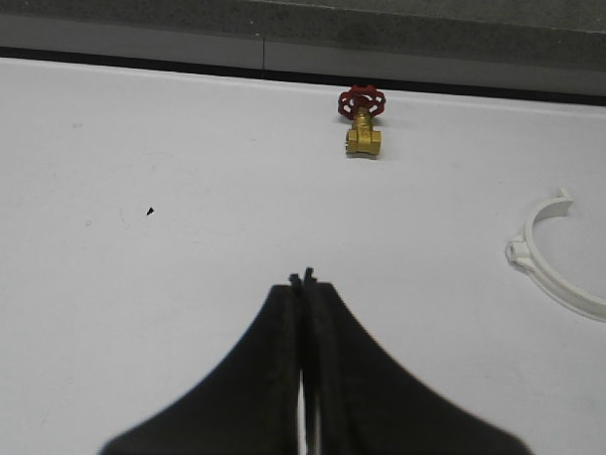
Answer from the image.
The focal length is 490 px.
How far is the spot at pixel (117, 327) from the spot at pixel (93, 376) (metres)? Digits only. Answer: 0.037
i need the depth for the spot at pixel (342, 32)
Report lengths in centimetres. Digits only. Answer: 53.4
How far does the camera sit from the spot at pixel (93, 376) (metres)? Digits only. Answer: 0.333
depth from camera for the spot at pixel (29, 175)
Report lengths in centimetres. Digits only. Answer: 44.9
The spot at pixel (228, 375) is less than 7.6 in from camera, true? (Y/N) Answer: Y
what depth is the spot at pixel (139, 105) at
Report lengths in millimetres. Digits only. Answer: 532
